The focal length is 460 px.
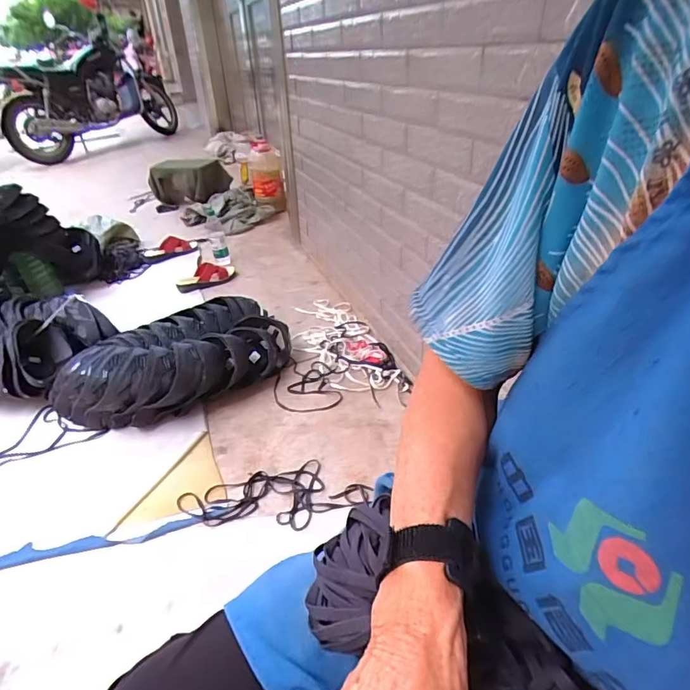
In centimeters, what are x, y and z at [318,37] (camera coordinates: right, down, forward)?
(-8.9, -104.2, 157.1)

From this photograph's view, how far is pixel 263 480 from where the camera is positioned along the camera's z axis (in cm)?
98.3

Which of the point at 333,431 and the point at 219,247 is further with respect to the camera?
the point at 219,247

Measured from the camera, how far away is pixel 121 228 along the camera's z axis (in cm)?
235.7

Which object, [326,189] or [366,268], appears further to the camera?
[326,189]

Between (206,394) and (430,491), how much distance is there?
0.97 meters

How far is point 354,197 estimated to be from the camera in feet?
4.67

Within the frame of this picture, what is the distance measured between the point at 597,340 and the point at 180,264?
2.02m

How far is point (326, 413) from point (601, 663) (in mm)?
942

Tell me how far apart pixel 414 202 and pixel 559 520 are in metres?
0.89

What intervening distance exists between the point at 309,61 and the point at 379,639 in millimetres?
1845

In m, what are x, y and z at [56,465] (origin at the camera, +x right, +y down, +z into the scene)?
(-0.690, 0.289, 1.112)

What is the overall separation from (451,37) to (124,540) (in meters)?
1.09

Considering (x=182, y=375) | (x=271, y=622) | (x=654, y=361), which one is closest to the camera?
(x=654, y=361)

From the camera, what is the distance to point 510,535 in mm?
284

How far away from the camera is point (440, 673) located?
0.21 meters

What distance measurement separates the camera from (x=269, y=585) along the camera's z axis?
1.167 feet

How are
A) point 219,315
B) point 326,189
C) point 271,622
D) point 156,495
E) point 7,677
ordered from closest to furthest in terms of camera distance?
point 271,622 → point 7,677 → point 156,495 → point 219,315 → point 326,189

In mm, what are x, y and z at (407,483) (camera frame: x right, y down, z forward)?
(39, 86, 289)

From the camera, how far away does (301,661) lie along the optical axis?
30.4 cm

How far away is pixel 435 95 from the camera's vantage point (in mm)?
892

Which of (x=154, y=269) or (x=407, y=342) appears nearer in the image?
(x=407, y=342)

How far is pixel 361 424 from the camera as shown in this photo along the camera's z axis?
44.36 inches
